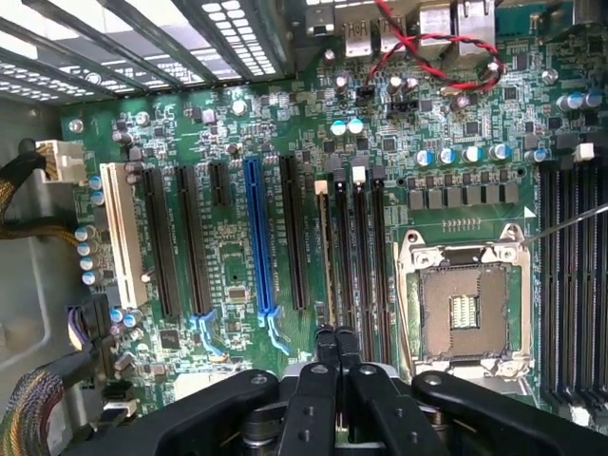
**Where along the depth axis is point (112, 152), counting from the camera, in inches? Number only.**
8.8

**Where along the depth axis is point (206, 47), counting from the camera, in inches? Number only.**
6.2

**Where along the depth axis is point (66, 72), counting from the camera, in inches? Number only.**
6.7

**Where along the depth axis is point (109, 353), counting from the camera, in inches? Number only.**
9.2

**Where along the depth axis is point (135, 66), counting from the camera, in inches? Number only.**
6.9

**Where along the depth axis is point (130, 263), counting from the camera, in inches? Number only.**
8.6

